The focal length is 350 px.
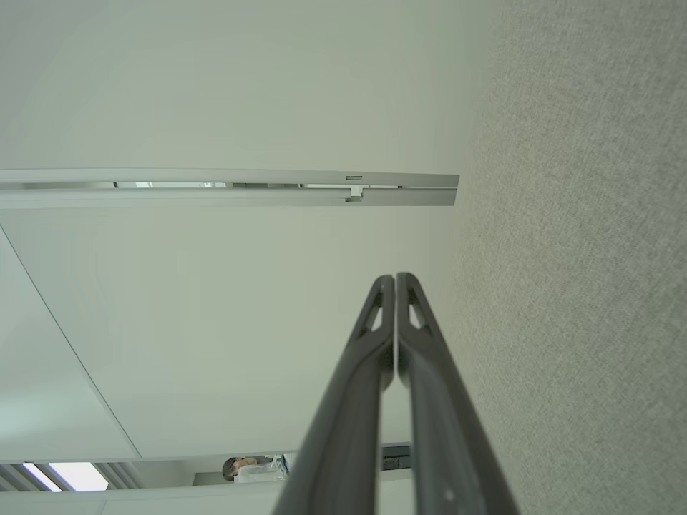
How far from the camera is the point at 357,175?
2.481 feet

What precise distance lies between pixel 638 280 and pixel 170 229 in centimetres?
87.2

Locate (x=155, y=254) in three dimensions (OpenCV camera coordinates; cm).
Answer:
(-43.7, -0.7, 87.9)

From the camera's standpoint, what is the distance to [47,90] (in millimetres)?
684

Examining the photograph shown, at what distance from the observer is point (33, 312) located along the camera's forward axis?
3.247ft

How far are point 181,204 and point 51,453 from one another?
47.03 inches

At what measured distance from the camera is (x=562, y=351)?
193 millimetres

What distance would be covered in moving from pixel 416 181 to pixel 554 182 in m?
0.570

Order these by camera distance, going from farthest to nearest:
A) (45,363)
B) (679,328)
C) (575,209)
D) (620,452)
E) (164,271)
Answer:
(45,363), (164,271), (575,209), (620,452), (679,328)

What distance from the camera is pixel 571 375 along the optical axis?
0.186 m

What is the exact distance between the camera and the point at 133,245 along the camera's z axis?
86.6cm

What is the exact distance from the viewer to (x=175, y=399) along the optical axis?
3.869 feet

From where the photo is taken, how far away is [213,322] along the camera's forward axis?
998 mm

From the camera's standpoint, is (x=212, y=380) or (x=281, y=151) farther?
(x=212, y=380)

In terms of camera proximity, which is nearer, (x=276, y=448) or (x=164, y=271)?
(x=164, y=271)

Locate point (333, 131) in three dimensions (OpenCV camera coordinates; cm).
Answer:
(-1.9, -24.8, 70.5)

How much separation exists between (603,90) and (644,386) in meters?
0.142

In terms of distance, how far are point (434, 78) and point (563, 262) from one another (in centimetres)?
56.5

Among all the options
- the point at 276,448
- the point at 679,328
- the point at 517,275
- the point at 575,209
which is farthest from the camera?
the point at 276,448

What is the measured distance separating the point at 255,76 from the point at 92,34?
0.278 m

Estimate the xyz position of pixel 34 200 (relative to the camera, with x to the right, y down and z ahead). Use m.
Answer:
(-0.649, -0.120, 0.796)

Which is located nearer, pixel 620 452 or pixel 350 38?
pixel 620 452

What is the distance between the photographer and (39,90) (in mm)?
685
